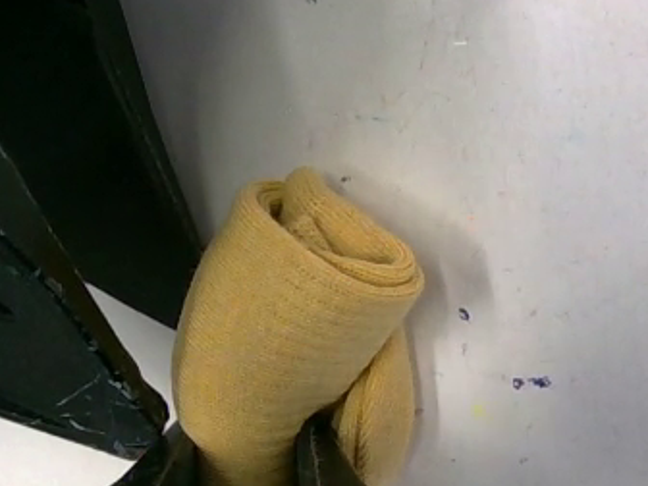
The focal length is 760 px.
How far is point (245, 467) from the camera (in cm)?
12.5
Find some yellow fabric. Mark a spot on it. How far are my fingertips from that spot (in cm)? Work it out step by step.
Where the fingertips would meet: pixel (250, 433), depth ~ 14.9 cm
Yellow fabric: pixel (303, 294), depth ~ 11.2 cm
Forward = object depth - fingertip depth = 11.2 - 14.9 = -3.7 cm
Right of the fingertips ~ 0.9 cm
Down from the fingertips ~ -2.5 cm
Total distance = sqrt(forward**2 + right**2 + down**2) = sqrt((-3.7)**2 + 0.9**2 + (-2.5)**2) = 4.6 cm
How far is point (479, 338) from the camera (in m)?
0.130
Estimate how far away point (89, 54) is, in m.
0.120
